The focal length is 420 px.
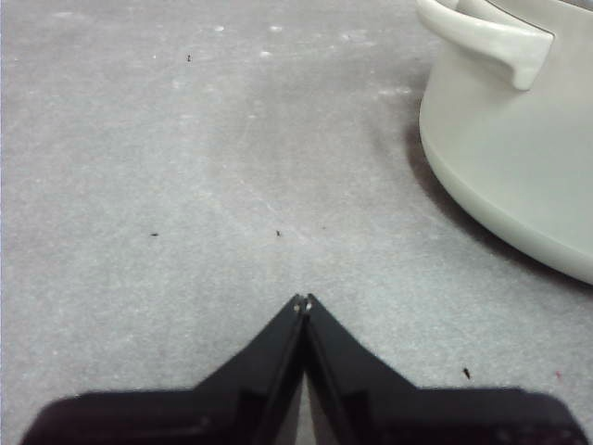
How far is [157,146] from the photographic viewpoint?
309mm

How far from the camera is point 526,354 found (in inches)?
7.92

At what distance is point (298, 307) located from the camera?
0.118 metres

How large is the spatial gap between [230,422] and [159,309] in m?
0.172

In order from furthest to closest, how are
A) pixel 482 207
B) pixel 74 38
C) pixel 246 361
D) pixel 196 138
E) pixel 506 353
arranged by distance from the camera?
1. pixel 74 38
2. pixel 196 138
3. pixel 482 207
4. pixel 506 353
5. pixel 246 361

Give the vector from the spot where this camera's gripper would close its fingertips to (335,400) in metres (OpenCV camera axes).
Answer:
(0.006, 0.006, -0.055)

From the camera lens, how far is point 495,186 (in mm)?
216

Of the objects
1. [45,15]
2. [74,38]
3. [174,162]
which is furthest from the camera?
[45,15]

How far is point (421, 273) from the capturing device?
234mm

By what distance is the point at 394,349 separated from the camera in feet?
0.658

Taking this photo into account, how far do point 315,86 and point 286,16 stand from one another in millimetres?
184

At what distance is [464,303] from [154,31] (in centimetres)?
42.7

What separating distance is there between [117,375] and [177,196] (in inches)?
4.75

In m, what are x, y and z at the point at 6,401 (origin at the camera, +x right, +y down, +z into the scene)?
(-0.125, 0.075, 0.175)

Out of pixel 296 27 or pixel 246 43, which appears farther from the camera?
pixel 296 27

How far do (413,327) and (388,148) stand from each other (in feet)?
0.508

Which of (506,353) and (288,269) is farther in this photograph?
(288,269)

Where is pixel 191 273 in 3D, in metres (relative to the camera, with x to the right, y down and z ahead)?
(-0.060, 0.027, 0.227)

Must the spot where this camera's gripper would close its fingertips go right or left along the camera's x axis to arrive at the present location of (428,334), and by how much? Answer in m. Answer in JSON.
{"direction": "right", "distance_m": 0.061}

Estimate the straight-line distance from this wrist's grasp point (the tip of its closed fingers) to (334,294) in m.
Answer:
0.091

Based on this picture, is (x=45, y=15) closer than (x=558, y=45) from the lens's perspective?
No

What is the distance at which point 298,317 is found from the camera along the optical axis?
0.111m

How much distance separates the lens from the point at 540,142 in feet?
0.619

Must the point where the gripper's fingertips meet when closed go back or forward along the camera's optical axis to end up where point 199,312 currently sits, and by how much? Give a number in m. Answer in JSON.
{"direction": "forward", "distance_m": 0.077}

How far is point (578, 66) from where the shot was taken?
165mm

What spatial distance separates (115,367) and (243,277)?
0.239 feet

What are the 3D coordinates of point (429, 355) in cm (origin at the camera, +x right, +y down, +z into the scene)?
(5.9, 6.2, 19.9)
